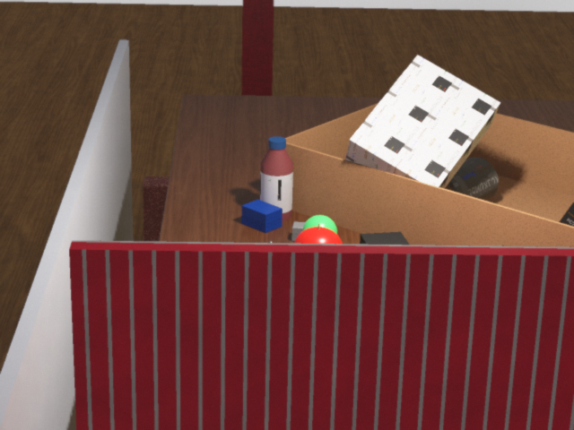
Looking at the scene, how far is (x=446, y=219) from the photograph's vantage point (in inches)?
84.72

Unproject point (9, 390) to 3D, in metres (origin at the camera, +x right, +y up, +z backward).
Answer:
(-0.315, -0.199, -1.529)

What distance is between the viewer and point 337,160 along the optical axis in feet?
7.420

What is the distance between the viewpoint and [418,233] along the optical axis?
219.6 centimetres

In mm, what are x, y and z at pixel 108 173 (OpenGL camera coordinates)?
(-337, 79, -2540)

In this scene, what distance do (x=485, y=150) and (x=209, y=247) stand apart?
1.430 meters

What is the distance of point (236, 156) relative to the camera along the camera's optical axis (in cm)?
261.1

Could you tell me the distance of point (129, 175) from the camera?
3.002 metres

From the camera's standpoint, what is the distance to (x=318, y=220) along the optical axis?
2.179 metres

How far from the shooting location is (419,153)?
7.222ft

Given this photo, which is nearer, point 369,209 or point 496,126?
point 369,209

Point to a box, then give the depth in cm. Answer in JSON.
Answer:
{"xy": [423, 125], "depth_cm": 223.1}

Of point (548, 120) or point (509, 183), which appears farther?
point (548, 120)

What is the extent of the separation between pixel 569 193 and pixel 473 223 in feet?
1.324

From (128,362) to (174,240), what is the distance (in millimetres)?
1007

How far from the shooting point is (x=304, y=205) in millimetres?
2339

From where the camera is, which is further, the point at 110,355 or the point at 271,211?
the point at 271,211

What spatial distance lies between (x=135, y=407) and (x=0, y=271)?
259.8cm
